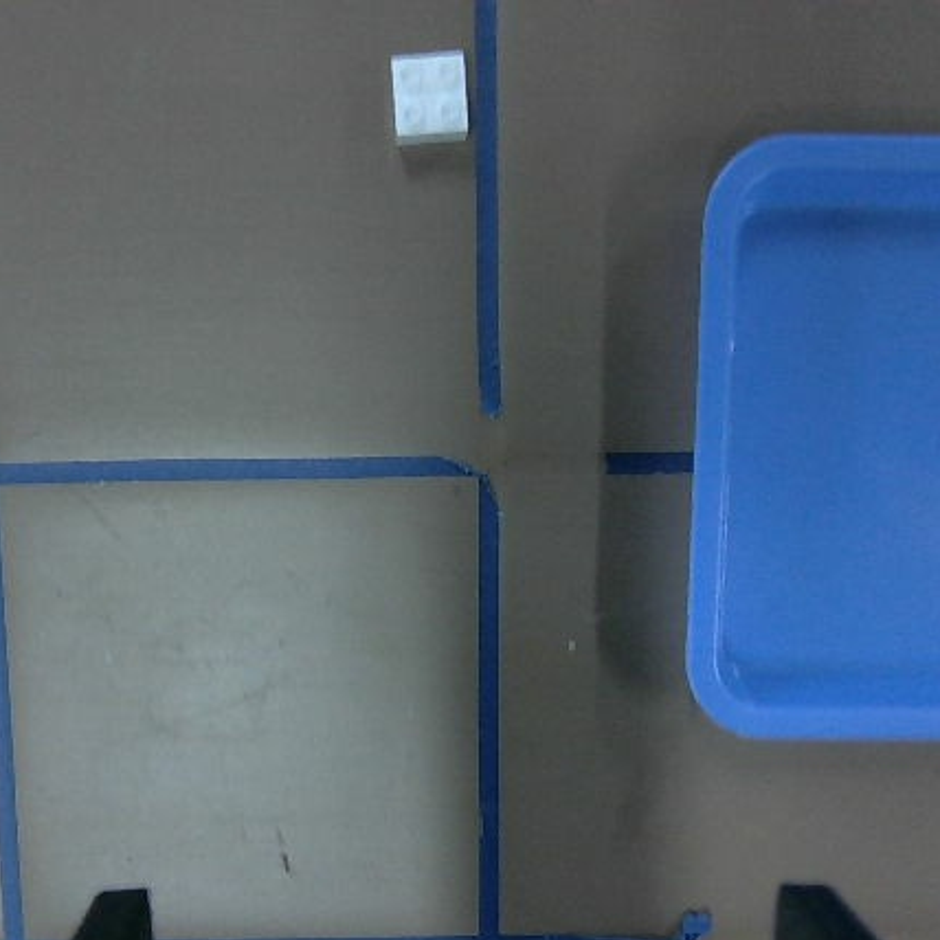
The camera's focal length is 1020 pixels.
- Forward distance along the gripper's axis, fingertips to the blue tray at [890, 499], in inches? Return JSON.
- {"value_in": 12.6}
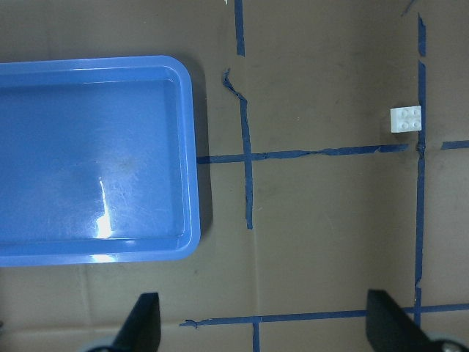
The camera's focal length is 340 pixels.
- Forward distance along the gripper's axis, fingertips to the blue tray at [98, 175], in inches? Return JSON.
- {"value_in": 12.3}
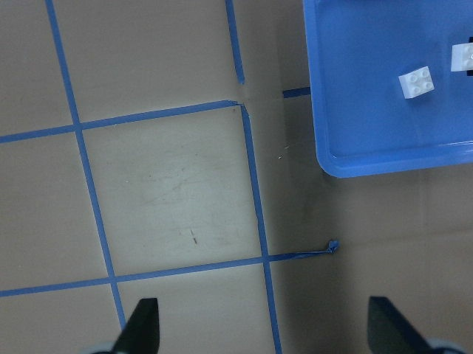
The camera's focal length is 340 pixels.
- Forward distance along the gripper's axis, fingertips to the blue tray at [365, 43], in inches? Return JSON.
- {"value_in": 12.7}
